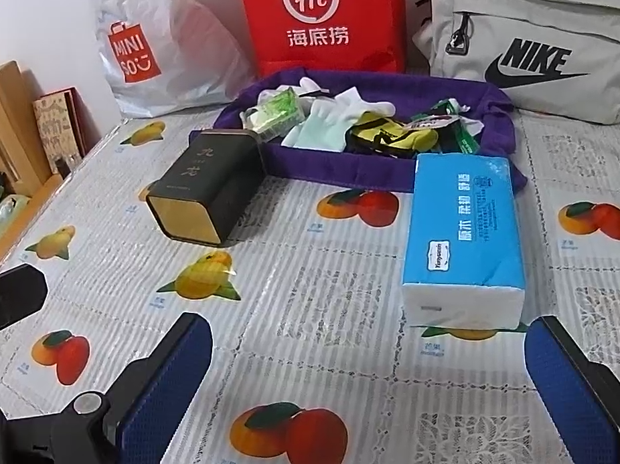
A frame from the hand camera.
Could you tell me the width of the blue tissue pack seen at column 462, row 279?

It measures about 8.4 centimetres.

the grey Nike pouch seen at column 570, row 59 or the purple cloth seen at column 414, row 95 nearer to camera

The closer one is the grey Nike pouch.

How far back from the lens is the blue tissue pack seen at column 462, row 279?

27.5 centimetres.

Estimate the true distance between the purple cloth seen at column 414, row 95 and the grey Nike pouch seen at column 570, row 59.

About 22.8 centimetres apart.

